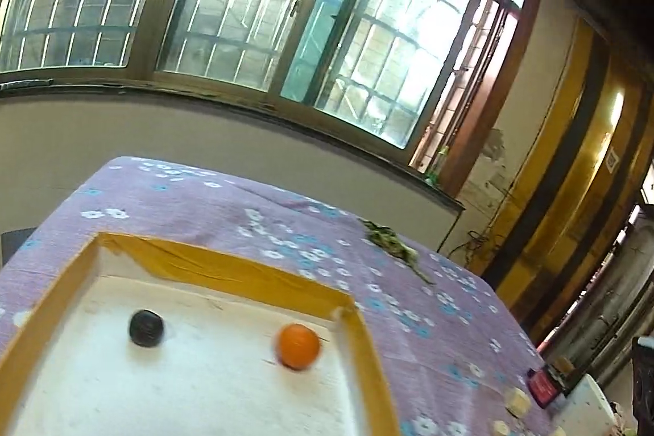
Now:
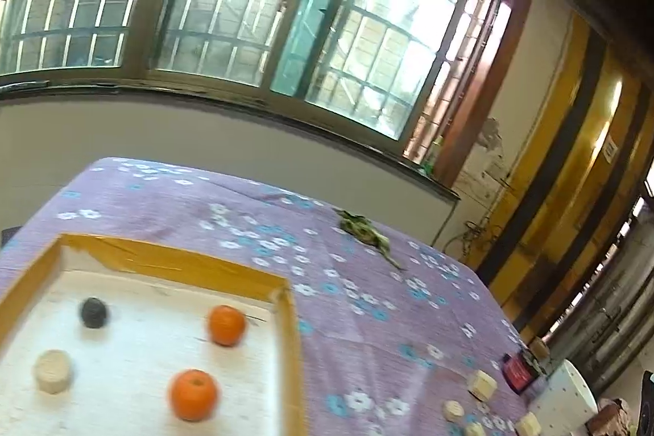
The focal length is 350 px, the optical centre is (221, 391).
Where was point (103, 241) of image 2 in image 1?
[148, 243]
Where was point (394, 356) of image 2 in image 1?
[445, 376]
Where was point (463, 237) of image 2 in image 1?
[466, 246]
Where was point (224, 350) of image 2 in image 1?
[295, 374]
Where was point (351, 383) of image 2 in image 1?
[415, 408]
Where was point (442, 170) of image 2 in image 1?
[447, 180]
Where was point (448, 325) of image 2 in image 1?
[478, 341]
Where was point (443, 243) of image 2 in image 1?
[447, 252]
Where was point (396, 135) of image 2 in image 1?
[402, 144]
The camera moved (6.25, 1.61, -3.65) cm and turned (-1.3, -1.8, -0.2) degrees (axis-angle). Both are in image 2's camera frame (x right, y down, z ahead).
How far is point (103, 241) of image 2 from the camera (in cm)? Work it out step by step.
Same point in image 1: (148, 243)
Lens distortion: too large to triangulate
Estimated depth: about 29.9 cm
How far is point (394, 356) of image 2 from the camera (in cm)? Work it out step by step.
Same point in image 1: (445, 376)
Lens distortion: too large to triangulate
Estimated depth: about 35.8 cm
